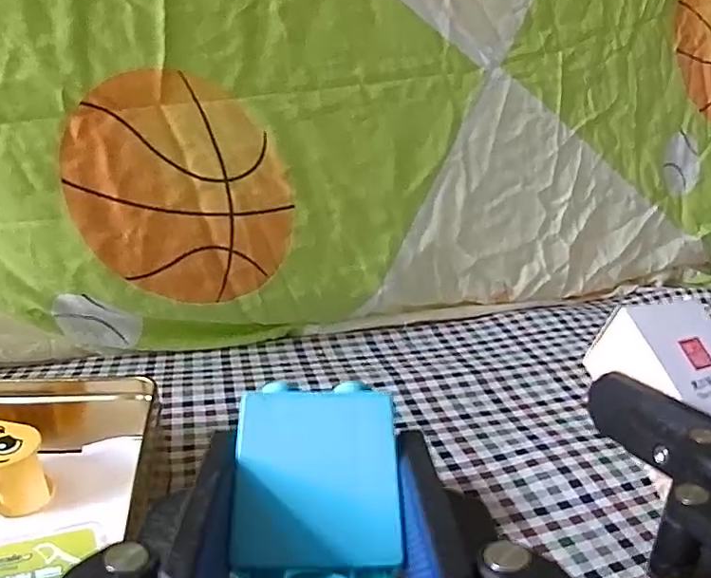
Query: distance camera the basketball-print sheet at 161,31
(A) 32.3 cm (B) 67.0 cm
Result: A
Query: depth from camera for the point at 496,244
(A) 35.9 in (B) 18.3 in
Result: B
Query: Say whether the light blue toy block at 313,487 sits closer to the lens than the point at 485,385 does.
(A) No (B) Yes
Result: B
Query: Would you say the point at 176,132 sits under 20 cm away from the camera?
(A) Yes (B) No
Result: B
